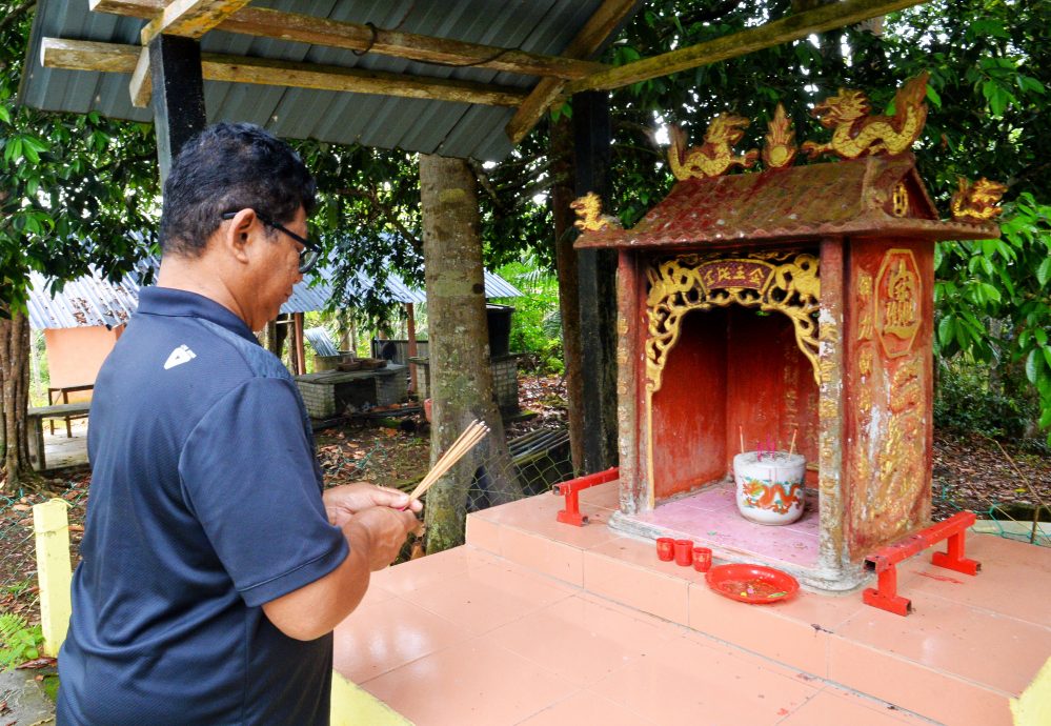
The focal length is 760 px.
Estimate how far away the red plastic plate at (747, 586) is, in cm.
302.0
